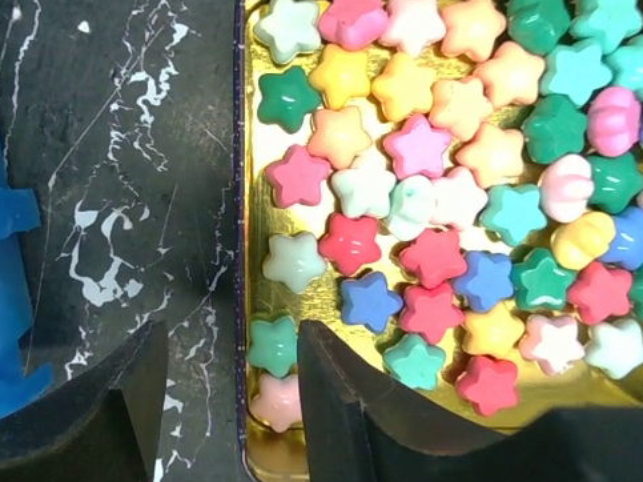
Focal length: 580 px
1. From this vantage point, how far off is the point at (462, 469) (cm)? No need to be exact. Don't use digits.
Five centimetres
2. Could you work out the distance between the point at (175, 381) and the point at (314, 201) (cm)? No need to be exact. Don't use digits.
Ten centimetres
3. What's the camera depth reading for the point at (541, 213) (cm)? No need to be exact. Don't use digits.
Twenty-two centimetres
